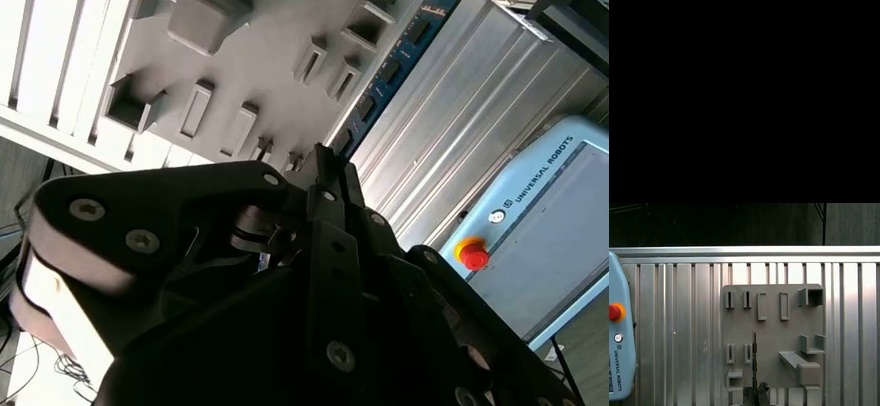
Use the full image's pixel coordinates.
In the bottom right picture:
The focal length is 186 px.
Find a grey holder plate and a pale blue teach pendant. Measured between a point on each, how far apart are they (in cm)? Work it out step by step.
Grey holder plate: pixel (774, 338), depth ≈ 38.6 cm
Pale blue teach pendant: pixel (610, 329), depth ≈ 35.4 cm
Gap in the image plane ≈ 32.1 cm
Depth gap = 38.6 − 35.4 = 3.2 cm
Straight-line distance = √(gap in the image plane² + depth gap²) = √(32.1² + 3.2²) = 32.3 cm
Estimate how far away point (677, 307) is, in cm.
39.3
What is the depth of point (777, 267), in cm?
39.4
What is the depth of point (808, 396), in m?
0.392
